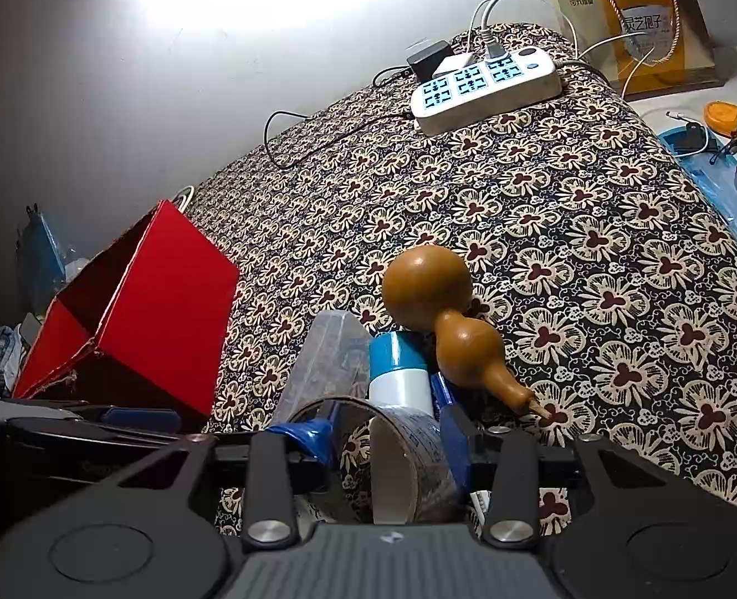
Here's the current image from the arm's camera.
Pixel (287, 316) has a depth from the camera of 37.3cm.
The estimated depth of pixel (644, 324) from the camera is 19.9cm.
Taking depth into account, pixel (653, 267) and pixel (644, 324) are 4.3cm apart.
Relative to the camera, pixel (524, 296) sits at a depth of 25.5cm.
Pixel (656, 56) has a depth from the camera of 41.0cm.
